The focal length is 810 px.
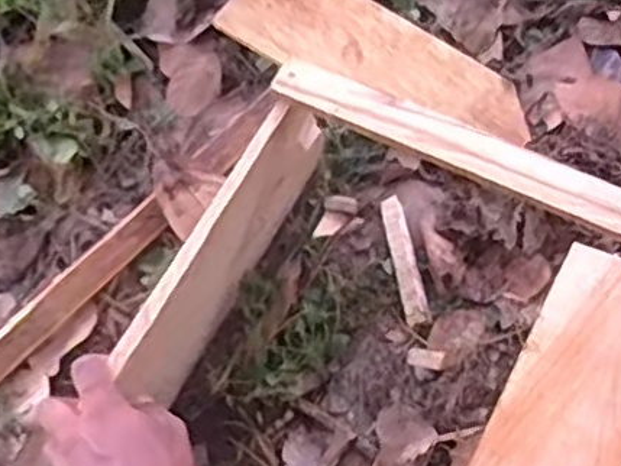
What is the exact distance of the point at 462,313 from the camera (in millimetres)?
698

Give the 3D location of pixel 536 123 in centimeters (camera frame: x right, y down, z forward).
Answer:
(21.3, -10.5, 75.9)

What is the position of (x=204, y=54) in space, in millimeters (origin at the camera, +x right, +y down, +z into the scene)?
(-93, -172, 873)

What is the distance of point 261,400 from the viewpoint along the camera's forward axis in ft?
2.29

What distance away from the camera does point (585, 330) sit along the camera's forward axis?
0.65 m

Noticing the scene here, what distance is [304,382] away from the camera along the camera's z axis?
68.3cm

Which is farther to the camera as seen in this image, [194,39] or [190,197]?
[194,39]

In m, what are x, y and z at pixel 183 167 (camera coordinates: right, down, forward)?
(-0.104, -0.056, 0.786)

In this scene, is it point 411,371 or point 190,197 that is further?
point 190,197

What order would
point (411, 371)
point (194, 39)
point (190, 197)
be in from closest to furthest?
point (411, 371)
point (190, 197)
point (194, 39)

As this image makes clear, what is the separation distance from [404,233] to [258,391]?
0.18 m

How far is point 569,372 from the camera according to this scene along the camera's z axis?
63.9 cm

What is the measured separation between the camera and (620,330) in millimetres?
643

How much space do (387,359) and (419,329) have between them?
3.7 centimetres

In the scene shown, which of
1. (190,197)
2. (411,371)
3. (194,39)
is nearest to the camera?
(411,371)

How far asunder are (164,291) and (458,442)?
9.86 inches

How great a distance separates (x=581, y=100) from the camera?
755mm

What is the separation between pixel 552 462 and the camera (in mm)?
610

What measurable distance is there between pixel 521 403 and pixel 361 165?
0.27m

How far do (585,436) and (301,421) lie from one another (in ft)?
0.77

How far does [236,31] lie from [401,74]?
6.22 inches

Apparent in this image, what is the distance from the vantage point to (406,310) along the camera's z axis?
0.70m
